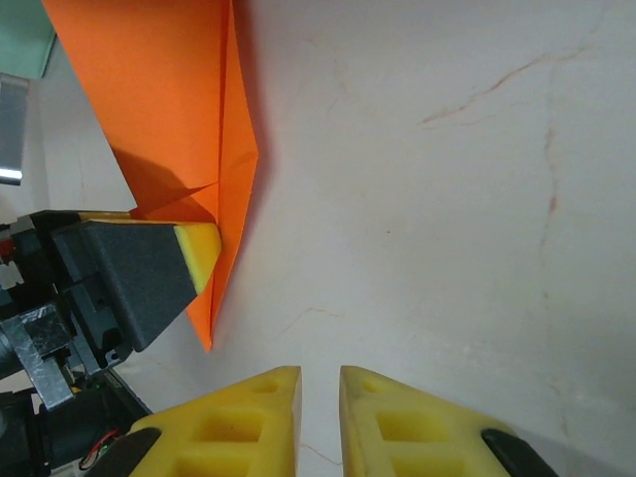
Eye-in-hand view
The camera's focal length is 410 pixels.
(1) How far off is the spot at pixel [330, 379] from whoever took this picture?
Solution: 17 cm
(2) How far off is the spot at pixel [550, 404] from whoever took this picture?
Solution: 11 cm
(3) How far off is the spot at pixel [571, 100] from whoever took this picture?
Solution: 9 cm
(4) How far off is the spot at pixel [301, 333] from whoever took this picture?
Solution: 18 cm
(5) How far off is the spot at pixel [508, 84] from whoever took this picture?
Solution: 10 cm
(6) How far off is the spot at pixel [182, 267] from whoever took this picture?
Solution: 18 cm
